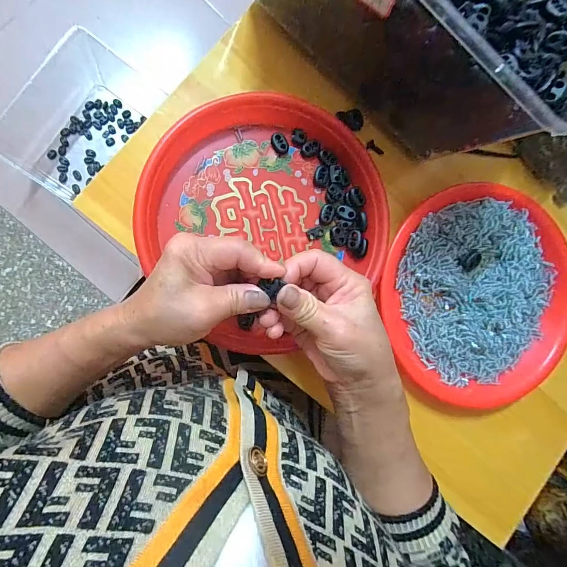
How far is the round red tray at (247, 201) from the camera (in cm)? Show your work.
Endpoints: (260, 91), (260, 355)
Actual size ~ 25.7 cm
Size in the image = 355 - 91 = 264 px
Focal length ~ 330 px
Distance = focal length * actual size / size in the image = 330 * 25.7 / 264 = 32.1 cm
